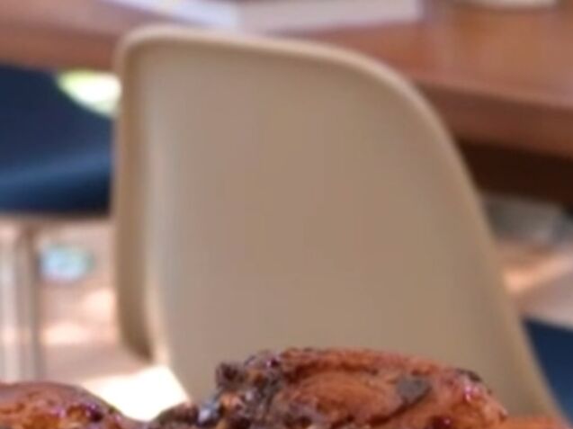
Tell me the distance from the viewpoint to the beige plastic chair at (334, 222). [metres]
2.55 m
